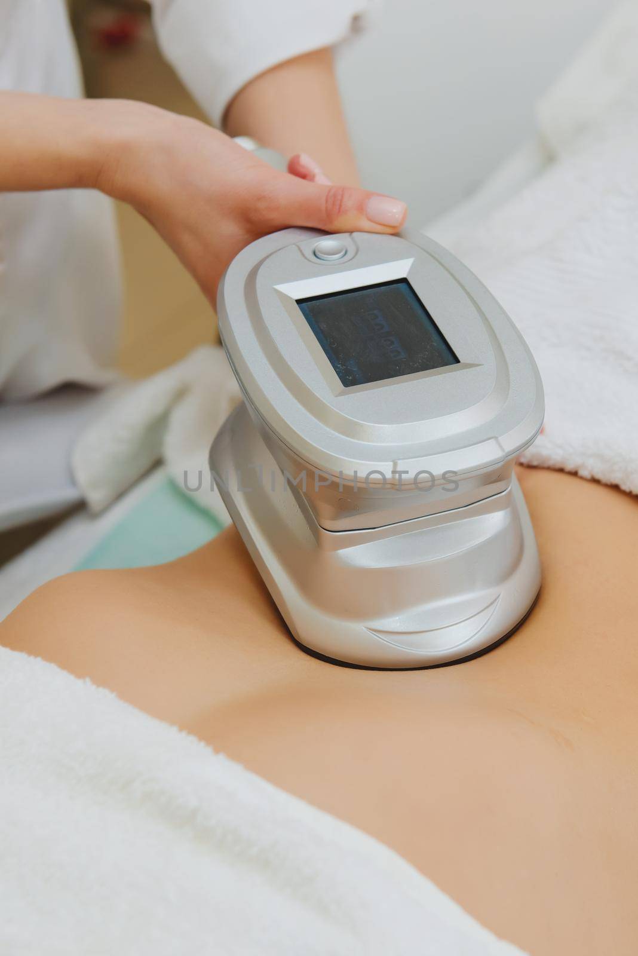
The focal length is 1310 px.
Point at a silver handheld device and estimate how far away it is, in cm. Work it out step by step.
Position in the image: (378, 447)
Endpoints: (328, 237), (428, 665)
Size in the image = sqrt((428 - 328)^2 + (665 - 237)^2) = 440 px
Real size: about 18.0 cm
Distance from the camera = focal length * real size / size in the image = 1310 * 18.0 / 440 = 53.6 cm
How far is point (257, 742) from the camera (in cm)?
47.6
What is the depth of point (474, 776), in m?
0.48
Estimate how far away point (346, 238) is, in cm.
58.2
